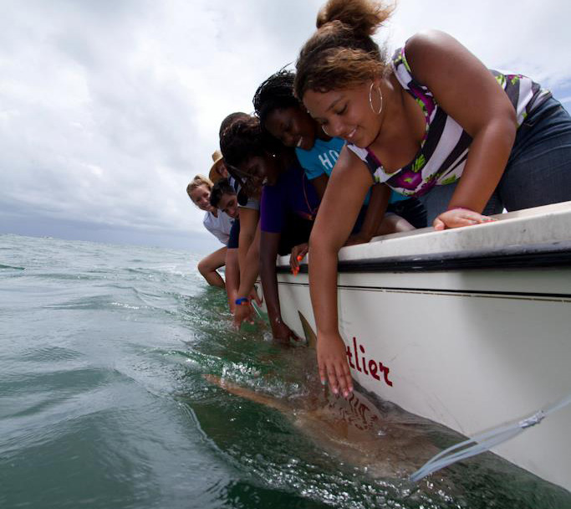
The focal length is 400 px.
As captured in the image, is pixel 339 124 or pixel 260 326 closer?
pixel 339 124

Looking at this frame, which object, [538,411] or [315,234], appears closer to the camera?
[538,411]

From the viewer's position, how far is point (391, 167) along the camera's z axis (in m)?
1.64

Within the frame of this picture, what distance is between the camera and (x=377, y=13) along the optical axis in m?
1.46

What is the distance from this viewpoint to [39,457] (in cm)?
127

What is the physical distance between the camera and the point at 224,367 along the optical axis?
229 cm

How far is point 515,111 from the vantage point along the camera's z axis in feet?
4.64

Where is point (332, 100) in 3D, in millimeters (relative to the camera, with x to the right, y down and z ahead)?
(170, -559, 1442)

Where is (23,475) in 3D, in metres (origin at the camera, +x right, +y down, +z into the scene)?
(-0.77, 0.65, 1.17)

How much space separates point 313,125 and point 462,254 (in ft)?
4.34

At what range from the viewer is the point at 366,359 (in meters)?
1.77

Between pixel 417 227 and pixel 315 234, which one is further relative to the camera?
pixel 417 227

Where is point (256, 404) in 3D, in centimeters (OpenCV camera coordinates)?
(-13, 65, 172)

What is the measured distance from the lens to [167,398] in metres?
1.76

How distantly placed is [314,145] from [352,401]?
135 cm

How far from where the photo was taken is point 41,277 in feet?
21.7

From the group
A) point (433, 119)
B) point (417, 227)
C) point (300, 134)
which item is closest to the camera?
point (433, 119)

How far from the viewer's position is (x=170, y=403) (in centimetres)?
171

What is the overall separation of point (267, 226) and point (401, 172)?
1255 millimetres

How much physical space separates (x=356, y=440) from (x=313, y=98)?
1.24 m

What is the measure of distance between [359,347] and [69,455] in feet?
3.87

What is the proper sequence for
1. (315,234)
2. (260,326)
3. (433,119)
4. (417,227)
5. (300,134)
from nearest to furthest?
(433,119)
(315,234)
(300,134)
(417,227)
(260,326)

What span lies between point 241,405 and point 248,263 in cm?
168
